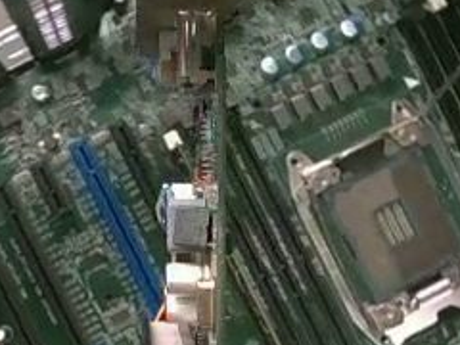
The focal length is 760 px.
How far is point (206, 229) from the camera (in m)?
0.150
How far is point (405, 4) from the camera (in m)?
0.353
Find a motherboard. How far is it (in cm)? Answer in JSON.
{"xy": [401, 175], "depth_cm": 35.1}
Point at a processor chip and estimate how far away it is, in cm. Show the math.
Position in the image: (397, 225)
Edges: (372, 172), (423, 281)
Size in the image = sqrt((423 - 372)^2 + (281 - 172)^2) = 120 px
True size: about 5.6 cm
Depth = focal length * true size / size in the image = 760 * 5.6 / 120 = 35.5 cm
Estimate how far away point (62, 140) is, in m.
0.351
